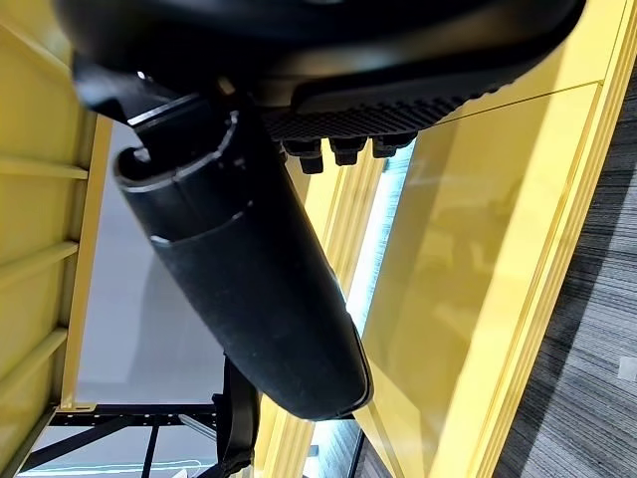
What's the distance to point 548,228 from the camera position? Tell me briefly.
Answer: 466 millimeters.
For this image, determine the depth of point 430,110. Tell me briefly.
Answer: Depth: 69 millimeters.
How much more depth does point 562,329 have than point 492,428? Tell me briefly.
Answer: Roughly 122 millimeters.
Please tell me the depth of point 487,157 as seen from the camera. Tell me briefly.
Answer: It's about 613 millimeters away.
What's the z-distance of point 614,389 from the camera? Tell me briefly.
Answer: I'd say 500 millimeters.
